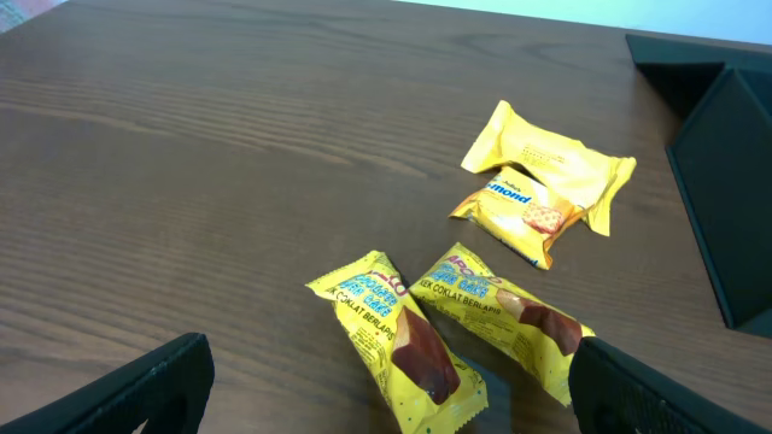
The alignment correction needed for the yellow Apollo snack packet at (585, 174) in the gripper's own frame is 14 centimetres to the right and 2 centimetres down.
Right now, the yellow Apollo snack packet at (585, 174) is 24 centimetres from the gripper tips.
